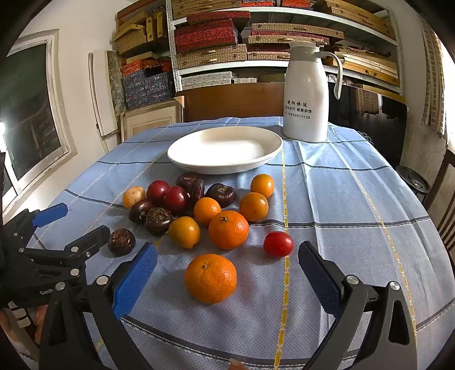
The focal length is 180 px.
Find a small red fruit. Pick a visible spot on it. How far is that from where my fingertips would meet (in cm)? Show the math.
Where the fingertips would meet: pixel (230, 242), depth ≈ 12.9 cm
Small red fruit: pixel (278, 243), depth ≈ 16.9 cm
Forward = object depth - fingertip depth = 16.9 - 12.9 = 4.0 cm
Right of the fingertips ≈ 4.9 cm
Down from the fingertips ≈ 1.4 cm
Distance = √(forward² + right² + down²) = √(4.0² + 4.9² + 1.4²) = 6.5 cm
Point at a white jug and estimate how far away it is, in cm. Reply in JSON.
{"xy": [306, 91], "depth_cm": 37.2}
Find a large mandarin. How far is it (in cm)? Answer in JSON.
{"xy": [210, 278], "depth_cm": 12.9}
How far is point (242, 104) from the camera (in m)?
1.148
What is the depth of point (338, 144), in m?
0.420
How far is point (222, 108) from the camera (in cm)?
118.8
